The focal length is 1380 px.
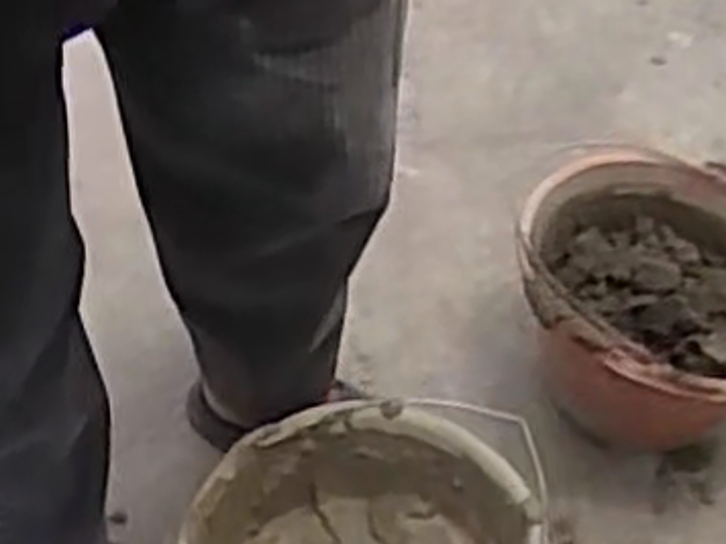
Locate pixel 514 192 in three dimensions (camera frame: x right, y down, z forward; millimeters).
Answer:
(150, -79, 1378)

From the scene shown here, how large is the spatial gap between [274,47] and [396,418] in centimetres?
41.2

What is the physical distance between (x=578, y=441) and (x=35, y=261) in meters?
0.674

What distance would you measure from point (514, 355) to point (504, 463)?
0.289 m

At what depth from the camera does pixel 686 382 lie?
1095 mm

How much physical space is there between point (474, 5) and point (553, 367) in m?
0.519

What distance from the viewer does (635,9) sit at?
1657mm

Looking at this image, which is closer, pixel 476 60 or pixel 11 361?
pixel 11 361

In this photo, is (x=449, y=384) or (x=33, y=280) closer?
(x=33, y=280)

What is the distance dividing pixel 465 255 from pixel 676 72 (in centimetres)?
40.2

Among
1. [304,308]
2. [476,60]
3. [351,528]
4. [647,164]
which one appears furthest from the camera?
[476,60]

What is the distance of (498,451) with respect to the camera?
1.014 metres

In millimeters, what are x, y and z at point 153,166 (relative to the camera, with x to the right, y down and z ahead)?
(-133, -68, 868)

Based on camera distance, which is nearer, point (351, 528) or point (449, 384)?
point (351, 528)

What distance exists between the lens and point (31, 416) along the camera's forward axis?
2.561 feet

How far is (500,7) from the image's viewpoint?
5.297 feet

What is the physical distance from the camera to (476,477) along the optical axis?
3.437 ft

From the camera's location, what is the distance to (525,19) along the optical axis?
5.252 feet

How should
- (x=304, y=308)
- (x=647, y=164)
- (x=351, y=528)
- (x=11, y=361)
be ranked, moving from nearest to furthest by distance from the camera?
(x=11, y=361) → (x=304, y=308) → (x=351, y=528) → (x=647, y=164)

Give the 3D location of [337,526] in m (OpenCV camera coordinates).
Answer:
(-0.020, 0.194, 1.055)

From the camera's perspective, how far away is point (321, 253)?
0.851 metres

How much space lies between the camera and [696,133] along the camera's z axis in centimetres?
148.9

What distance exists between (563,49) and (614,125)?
0.141 metres
